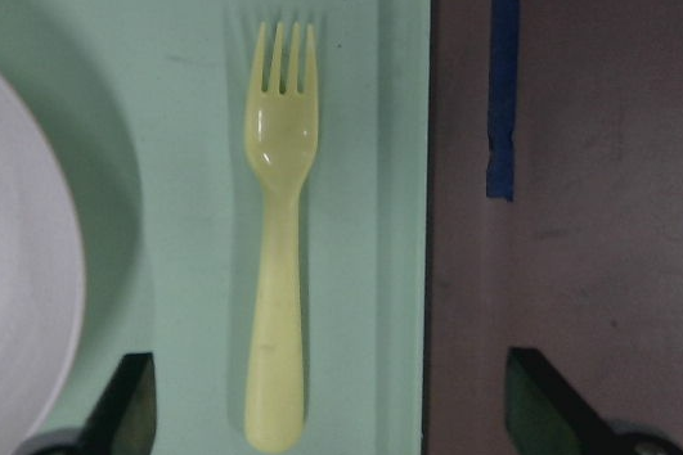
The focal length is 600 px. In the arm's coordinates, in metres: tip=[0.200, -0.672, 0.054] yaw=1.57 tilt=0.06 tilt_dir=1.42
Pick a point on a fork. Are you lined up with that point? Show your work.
Fork: pixel (282, 107)
Where the gripper would land: (307, 292)
Gap right in the picture: about -0.008 m
Gap up in the picture: about 0.068 m
Picture right, in the arm's axes = (cos(yaw), sin(yaw)) = (cos(1.57), sin(1.57)) = (0.001, 1.000)
Picture up, in the arm's axes = (-sin(yaw), cos(yaw)) = (-1.000, 0.001)
Move = gap right * picture right + gap up * picture up = -0.008 * (0.001, 1.000) + 0.068 * (-1.000, 0.001) = (-0.068, -0.008) m
New position = tip + move = (0.200, -0.672) + (-0.068, -0.008) = (0.132, -0.680) m
Length of the move = sqrt((-0.068)^2 + (-0.008)^2) = 0.068 m
Lined up (within 0.02 m)? 0.068 >= 0.02, so no
